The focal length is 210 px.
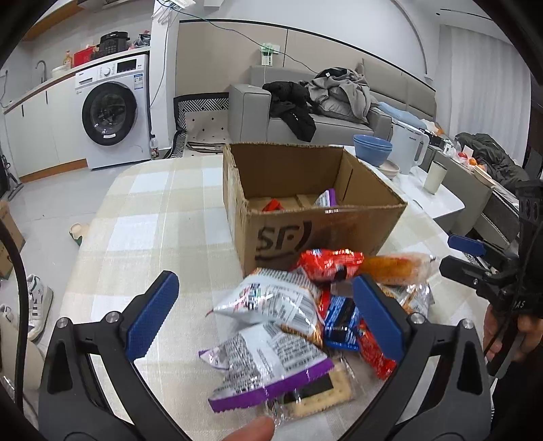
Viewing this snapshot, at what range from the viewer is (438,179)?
2.587 feet

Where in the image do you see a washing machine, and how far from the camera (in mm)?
(112,112), 1287 mm

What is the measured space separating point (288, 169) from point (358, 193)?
13.9 centimetres

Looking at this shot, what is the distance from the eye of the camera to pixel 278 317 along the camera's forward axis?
0.178 m

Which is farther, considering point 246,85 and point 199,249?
point 246,85

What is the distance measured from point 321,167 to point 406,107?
363.8cm

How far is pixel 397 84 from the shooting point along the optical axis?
2.414 m

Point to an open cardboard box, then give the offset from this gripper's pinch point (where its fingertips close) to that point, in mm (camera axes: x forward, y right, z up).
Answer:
[315,231], offset (102, 58, 14)

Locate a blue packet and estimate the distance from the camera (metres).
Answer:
(339, 319), 0.195 metres

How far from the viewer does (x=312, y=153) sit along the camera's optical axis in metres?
0.375

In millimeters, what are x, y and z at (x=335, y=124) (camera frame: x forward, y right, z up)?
(1773, 664, 837)

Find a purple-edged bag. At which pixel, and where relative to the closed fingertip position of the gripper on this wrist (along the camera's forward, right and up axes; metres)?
[267,369], offset (-0.011, 0.003, -0.078)

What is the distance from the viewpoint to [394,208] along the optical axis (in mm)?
246

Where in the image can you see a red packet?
[273,204]

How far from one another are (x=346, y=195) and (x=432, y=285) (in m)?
0.257

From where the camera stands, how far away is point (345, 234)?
254mm

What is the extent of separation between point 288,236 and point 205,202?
239mm

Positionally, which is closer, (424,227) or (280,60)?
(424,227)

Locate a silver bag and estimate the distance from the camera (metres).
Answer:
(271, 301), 0.188 metres

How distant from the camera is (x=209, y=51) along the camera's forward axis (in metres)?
1.752

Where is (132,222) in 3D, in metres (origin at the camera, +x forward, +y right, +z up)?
(0.339, -0.250, -0.017)

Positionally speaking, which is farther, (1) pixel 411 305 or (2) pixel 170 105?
(2) pixel 170 105

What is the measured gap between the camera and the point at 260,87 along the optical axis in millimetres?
2031
